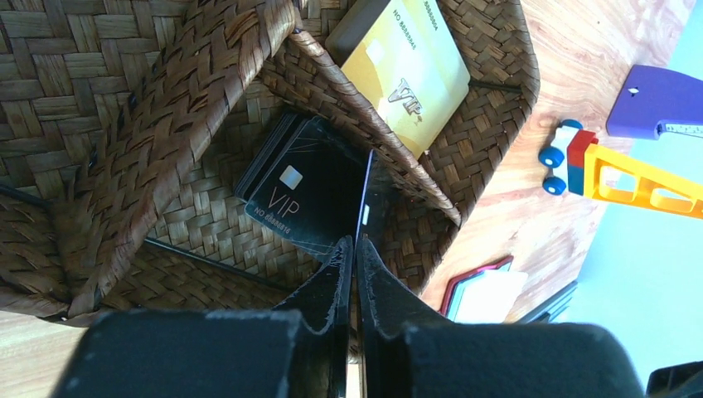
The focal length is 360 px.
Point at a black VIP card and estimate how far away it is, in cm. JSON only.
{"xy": [303, 202], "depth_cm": 18.4}
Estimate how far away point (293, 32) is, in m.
0.098
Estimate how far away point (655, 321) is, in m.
0.822
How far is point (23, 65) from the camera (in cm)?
12.0
